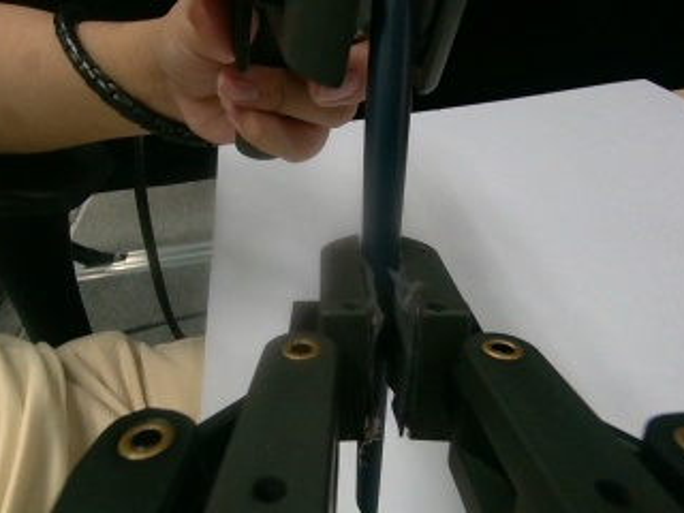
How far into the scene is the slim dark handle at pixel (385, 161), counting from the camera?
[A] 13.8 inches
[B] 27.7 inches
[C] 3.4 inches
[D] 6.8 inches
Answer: C
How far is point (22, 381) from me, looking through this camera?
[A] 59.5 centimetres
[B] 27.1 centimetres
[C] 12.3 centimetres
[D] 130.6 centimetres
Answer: B
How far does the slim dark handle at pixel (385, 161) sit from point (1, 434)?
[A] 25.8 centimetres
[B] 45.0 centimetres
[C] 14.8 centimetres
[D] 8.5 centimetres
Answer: A
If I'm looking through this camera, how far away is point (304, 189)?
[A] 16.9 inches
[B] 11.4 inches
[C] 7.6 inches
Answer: A
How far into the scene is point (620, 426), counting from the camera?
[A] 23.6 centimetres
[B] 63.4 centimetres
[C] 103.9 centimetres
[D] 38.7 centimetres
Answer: A
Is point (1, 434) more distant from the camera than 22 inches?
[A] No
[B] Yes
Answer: A
